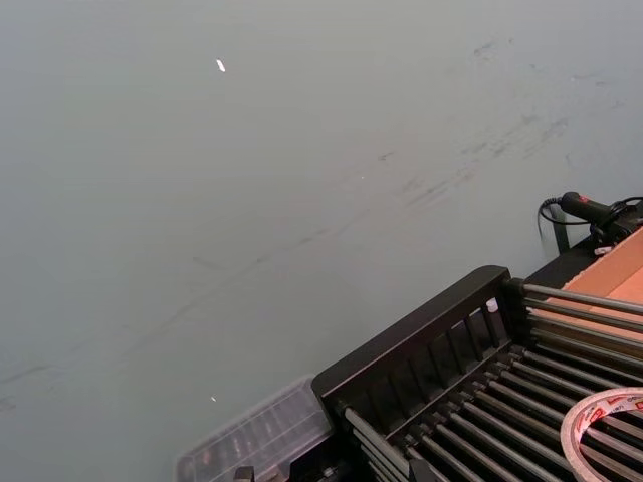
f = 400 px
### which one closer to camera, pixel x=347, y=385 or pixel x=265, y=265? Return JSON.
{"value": "pixel x=347, y=385"}

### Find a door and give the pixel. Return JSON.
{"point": null}

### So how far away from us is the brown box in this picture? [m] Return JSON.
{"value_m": 0.448}

